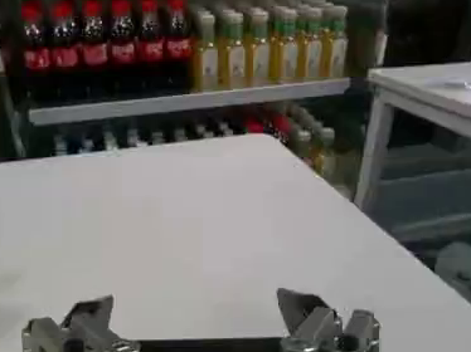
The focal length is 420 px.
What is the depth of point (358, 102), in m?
1.23
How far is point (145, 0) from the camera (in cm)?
103.7
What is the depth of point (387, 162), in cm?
219.2
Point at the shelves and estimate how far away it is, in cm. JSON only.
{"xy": [159, 101], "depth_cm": 108.8}
